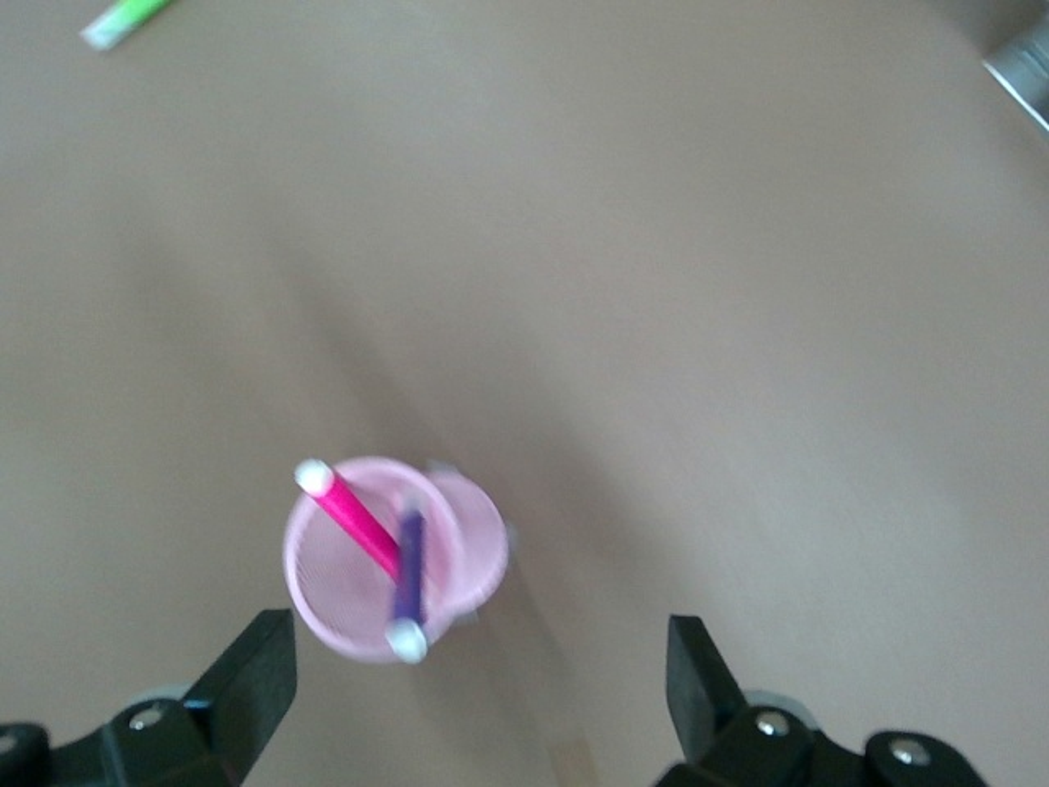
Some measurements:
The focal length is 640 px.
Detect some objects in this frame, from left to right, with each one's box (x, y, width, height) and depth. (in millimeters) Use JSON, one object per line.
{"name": "pink cup", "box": [284, 457, 224, 205], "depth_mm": 304}
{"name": "pink marker", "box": [295, 459, 105, 121], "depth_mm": 279}
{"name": "purple marker", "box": [385, 507, 43, 157], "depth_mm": 274}

